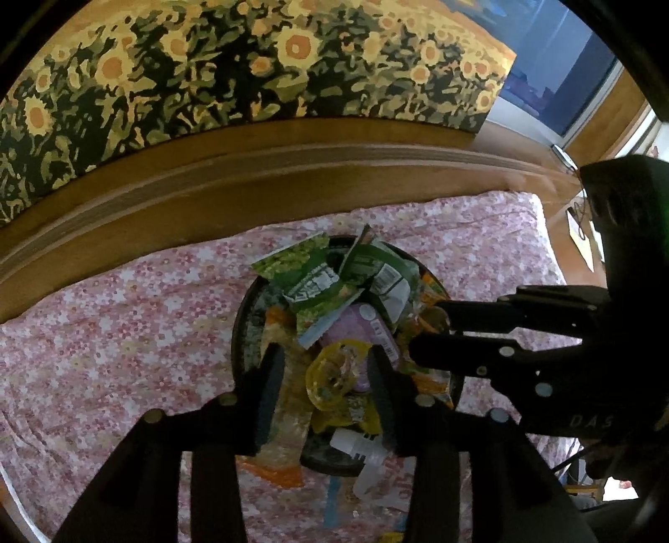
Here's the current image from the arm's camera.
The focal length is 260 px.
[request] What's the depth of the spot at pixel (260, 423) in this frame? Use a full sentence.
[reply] The range from the camera to the spot at pixel (260, 423) is 0.073 m.
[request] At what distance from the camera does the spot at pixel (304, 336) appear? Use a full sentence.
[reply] Along the camera's viewing axis, the spot at pixel (304, 336) is 0.145 m out.
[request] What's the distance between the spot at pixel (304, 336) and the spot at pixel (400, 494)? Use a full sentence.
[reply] distance from the spot at pixel (304, 336) to the spot at pixel (400, 494) is roughly 0.111 m
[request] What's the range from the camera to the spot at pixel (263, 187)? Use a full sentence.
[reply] Along the camera's viewing axis, the spot at pixel (263, 187) is 0.150 m out.
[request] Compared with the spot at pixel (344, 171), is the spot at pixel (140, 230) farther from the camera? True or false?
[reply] False
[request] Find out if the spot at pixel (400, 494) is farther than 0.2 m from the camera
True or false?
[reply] False
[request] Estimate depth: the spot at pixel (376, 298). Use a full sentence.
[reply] Along the camera's viewing axis, the spot at pixel (376, 298) is 0.175 m out.
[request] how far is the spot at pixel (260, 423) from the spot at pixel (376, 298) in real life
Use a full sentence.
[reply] The distance of the spot at pixel (376, 298) from the spot at pixel (260, 423) is about 0.123 m.
